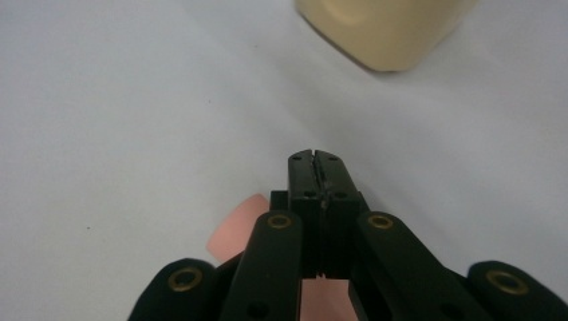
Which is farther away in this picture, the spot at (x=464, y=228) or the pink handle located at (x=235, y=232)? The spot at (x=464, y=228)
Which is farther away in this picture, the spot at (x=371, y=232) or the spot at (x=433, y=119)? The spot at (x=433, y=119)
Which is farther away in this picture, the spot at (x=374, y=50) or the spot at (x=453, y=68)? The spot at (x=453, y=68)
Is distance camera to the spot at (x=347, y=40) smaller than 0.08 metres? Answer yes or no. No
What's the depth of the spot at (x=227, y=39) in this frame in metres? 0.165 metres
